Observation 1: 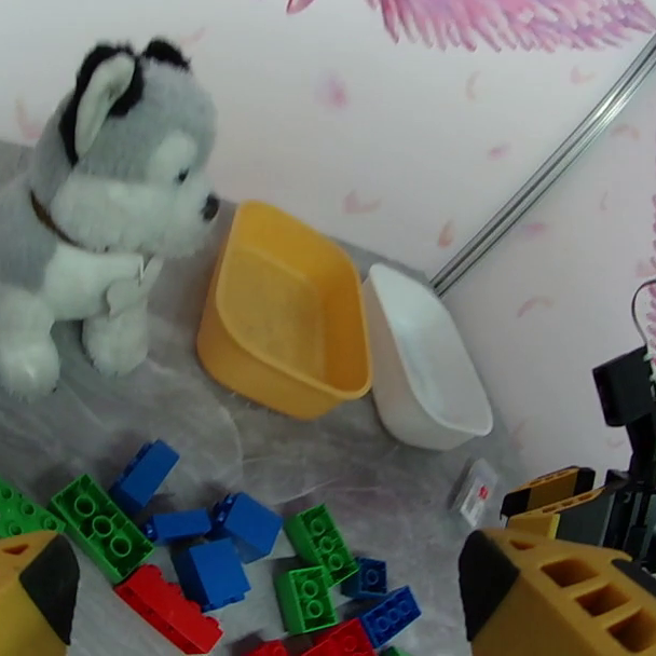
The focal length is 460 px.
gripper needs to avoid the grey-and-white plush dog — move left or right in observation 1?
right
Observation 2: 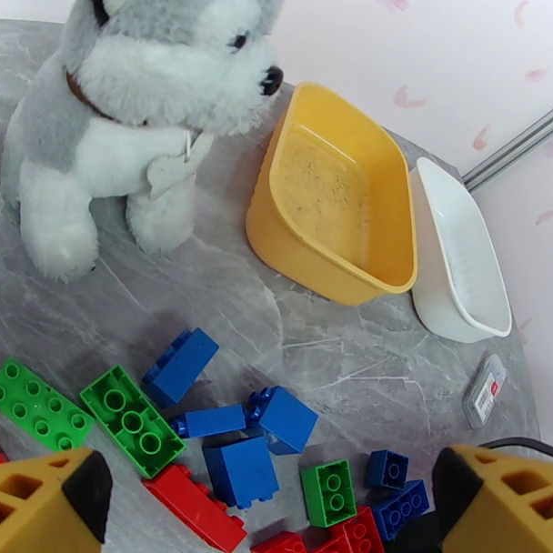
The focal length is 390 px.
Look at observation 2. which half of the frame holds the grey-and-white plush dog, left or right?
left
